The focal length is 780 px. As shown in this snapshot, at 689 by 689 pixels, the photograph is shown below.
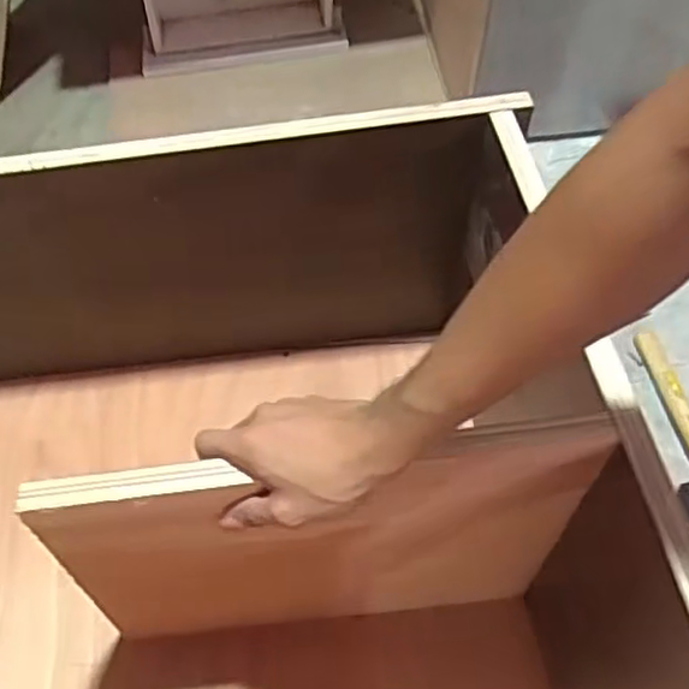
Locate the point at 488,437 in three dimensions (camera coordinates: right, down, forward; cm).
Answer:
(9.2, 6.1, 53.8)

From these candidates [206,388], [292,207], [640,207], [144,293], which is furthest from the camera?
[206,388]

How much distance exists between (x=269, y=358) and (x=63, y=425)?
26.4 cm

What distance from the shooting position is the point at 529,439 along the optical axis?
541 mm

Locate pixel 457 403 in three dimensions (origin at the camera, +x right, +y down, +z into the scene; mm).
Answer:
(59, 32, 439)

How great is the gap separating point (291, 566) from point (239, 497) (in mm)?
170

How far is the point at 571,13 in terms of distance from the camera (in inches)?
58.55

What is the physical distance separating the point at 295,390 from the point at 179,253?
251mm

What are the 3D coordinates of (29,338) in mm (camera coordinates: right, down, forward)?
(-369, -7, 875)

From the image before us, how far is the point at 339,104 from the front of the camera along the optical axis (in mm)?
2065

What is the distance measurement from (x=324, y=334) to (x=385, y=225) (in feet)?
0.66

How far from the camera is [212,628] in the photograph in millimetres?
774

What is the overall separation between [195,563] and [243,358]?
37.0 centimetres

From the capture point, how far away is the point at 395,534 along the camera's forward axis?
0.63 m

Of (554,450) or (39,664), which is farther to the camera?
(39,664)

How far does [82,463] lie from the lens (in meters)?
0.90

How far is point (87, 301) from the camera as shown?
83.4 centimetres

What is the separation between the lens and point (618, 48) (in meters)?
1.60

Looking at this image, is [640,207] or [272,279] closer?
[640,207]

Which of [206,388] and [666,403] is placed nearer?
[206,388]

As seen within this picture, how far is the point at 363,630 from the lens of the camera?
2.654 ft

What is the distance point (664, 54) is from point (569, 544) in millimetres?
1310

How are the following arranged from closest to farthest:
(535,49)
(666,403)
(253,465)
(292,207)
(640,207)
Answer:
(640,207), (253,465), (292,207), (666,403), (535,49)
